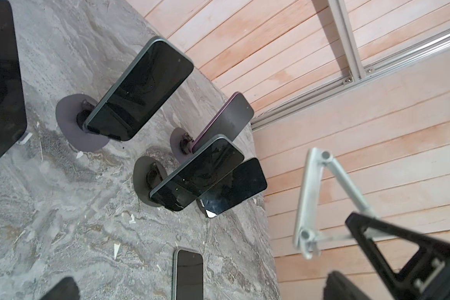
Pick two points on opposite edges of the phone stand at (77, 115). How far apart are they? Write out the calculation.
Actual size ~ 8.3 cm
Edges: (71, 94), (90, 152)
Size in pixels = sqrt((90 - 71)**2 + (152 - 94)**2) = 61 px
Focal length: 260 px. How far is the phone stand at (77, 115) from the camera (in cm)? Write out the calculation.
Distance from the camera = focal length * actual size / size in pixels = 260 * 8.3 / 61 = 35.4 cm
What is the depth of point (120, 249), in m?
0.362
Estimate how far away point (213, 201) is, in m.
0.522
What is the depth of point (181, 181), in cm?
39.0
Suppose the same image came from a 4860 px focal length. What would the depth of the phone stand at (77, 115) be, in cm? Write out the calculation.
Distance from the camera = focal length * actual size / size in pixels = 4860 * 8.3 / 61 = 661.3 cm
